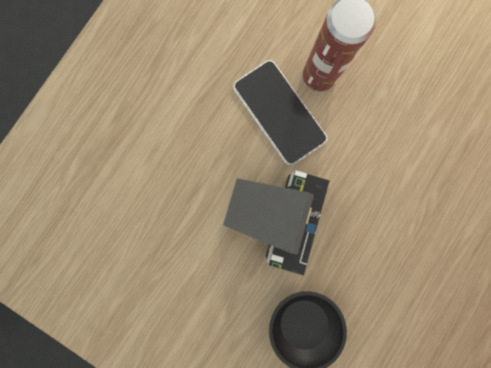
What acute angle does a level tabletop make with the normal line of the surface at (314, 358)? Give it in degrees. 37
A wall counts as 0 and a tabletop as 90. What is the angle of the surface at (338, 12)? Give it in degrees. 90
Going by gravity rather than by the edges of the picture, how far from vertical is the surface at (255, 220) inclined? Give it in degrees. 44
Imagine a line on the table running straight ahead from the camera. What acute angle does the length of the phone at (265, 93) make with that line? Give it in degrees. 34
